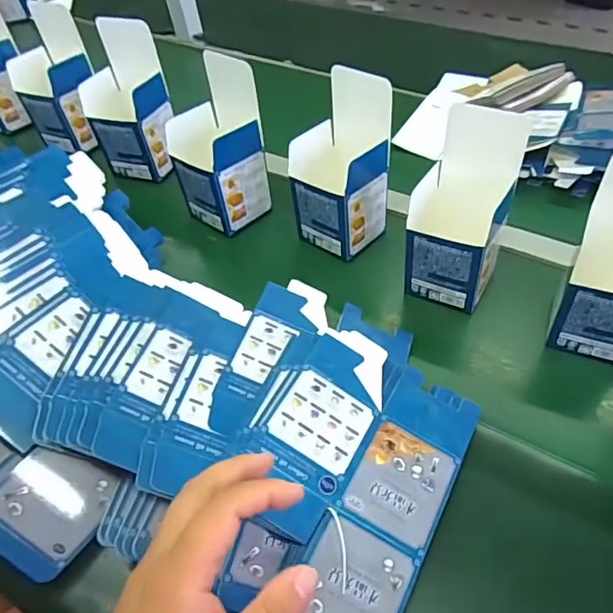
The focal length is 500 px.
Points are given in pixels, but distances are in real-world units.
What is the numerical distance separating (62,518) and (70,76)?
67.7 centimetres

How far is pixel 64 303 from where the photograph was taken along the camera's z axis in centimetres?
46.2

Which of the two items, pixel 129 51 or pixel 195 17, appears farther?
pixel 195 17

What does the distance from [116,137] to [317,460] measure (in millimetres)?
579

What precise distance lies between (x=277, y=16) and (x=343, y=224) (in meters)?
0.955

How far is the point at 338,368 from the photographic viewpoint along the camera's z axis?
1.421 feet

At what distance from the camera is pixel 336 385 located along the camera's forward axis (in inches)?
16.72

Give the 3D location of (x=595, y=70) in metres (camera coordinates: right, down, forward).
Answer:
(0.496, -0.404, 0.852)

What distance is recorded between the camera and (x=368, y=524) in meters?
0.368

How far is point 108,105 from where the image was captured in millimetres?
756

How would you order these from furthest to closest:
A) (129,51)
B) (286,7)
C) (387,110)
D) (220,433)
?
(286,7), (129,51), (387,110), (220,433)

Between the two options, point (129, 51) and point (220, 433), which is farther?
point (129, 51)

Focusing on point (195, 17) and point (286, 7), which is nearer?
point (195, 17)

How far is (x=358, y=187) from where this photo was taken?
1.856 feet

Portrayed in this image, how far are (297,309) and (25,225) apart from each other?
0.267m

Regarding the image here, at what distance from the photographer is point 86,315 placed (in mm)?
462

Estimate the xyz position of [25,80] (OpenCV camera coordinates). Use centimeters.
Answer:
(-42.3, -33.9, 82.6)

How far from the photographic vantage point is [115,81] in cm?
77.7

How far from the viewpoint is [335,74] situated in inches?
22.42

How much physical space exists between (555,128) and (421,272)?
0.320 meters

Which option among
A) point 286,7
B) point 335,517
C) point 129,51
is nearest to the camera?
point 335,517

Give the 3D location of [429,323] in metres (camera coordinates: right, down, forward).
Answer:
(0.143, 0.020, 0.566)

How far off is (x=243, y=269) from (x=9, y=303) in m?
0.265
